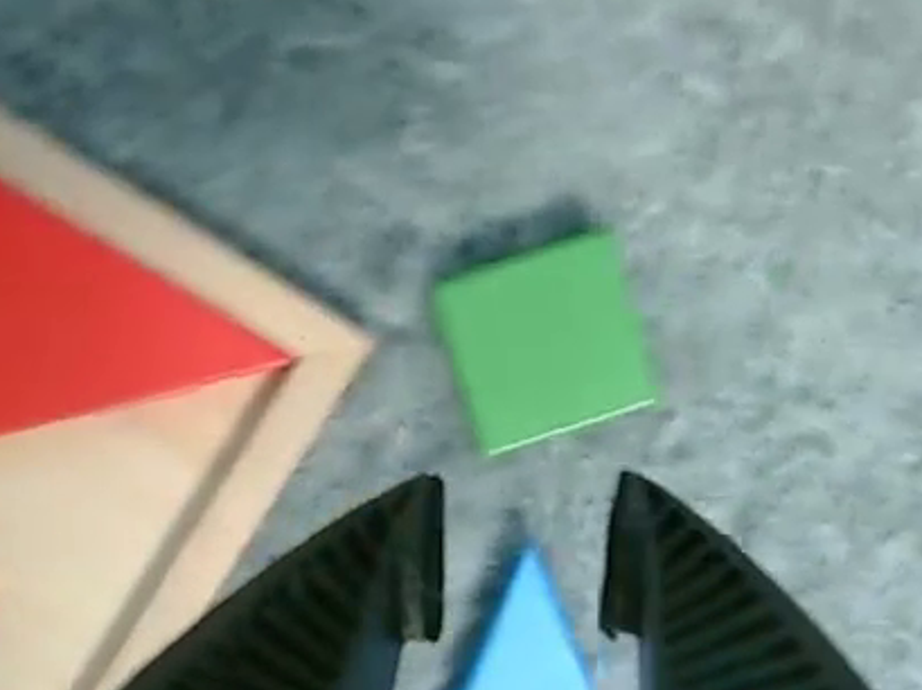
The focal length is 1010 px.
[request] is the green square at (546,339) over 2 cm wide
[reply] yes
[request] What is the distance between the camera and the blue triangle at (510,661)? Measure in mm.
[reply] 195 mm
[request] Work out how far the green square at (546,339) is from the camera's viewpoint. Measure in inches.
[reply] 7.6 in
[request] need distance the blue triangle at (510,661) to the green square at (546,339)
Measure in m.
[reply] 0.062 m
